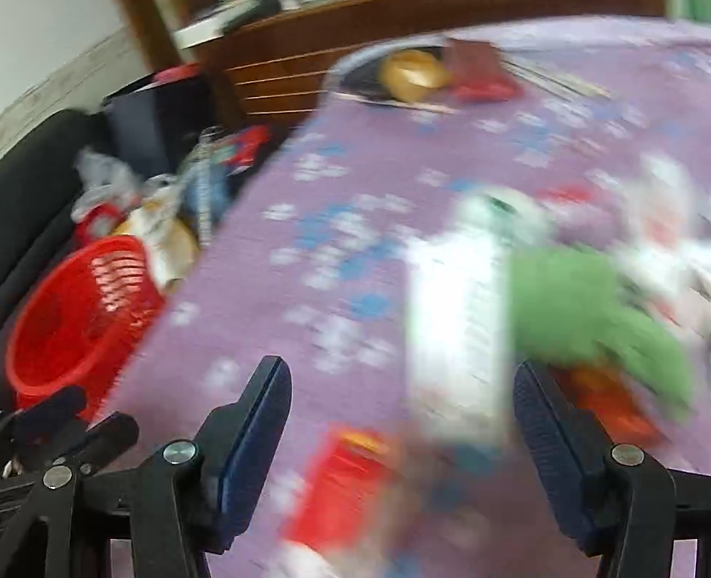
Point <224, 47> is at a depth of 106.1 centimeters.
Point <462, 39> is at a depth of 57.9 centimeters.
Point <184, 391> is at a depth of 30.9 centimeters.
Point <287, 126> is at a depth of 114.0 centimeters.
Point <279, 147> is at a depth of 109.2 centimeters.
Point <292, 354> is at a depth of 30.2 centimeters.
